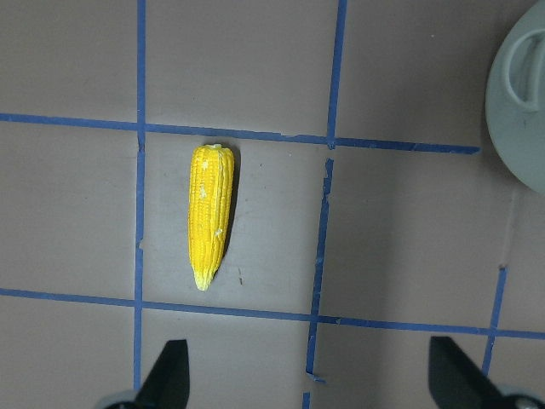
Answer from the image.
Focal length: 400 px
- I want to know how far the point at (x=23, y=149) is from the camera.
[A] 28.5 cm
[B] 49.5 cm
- B
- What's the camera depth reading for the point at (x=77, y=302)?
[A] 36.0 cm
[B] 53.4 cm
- B
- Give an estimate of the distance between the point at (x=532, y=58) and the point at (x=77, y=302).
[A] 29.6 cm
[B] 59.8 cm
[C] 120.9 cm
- B
